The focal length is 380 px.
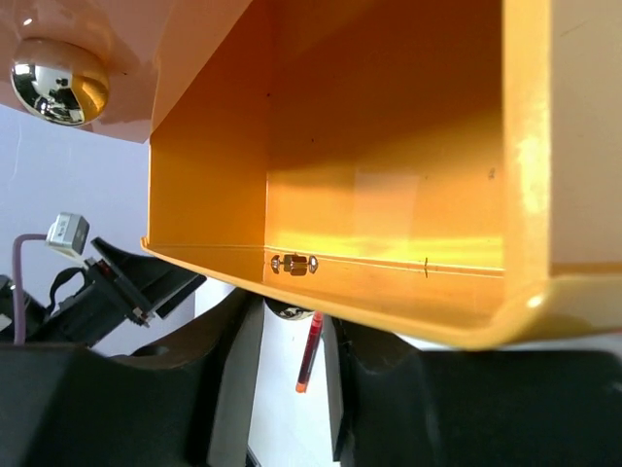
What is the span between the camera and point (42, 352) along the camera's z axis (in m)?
0.033

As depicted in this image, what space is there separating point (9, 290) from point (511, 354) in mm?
451

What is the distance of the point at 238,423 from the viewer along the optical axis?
9.7 cm

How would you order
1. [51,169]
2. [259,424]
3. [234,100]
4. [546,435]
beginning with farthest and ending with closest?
[51,169] → [259,424] → [234,100] → [546,435]

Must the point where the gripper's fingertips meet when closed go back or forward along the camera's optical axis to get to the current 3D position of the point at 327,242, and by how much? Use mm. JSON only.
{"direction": "forward", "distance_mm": 49}

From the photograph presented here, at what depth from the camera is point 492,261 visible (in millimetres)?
124

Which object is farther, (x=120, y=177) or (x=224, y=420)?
(x=120, y=177)

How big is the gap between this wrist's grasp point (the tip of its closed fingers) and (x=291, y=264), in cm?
6.1

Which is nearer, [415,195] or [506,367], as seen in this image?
[506,367]

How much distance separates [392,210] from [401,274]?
0.091 ft

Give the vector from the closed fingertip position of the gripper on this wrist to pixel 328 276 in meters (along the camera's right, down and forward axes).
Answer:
(0.014, 0.000, 0.024)

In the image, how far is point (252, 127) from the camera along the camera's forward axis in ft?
0.765

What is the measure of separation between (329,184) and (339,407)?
125 mm

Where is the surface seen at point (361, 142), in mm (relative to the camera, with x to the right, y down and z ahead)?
(23, -44, 173)

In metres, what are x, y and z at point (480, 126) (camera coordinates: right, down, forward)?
(0.056, -0.037, 0.125)

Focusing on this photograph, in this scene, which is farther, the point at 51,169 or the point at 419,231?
the point at 51,169

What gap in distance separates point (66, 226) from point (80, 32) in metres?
0.400

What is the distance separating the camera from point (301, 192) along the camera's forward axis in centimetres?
21.5

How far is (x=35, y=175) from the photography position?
696 millimetres

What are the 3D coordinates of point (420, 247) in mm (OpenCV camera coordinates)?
(43, 3, 150)

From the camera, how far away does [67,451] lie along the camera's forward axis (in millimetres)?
35

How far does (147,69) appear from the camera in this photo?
0.121m

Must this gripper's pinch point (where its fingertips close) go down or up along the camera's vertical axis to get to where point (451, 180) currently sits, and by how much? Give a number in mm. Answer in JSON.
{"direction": "up", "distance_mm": 38}

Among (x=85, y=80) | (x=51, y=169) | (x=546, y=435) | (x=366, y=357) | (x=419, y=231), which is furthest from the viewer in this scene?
(x=51, y=169)

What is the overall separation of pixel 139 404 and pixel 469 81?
0.131 meters

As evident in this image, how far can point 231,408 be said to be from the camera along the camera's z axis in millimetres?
88

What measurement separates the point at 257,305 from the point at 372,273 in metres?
0.060
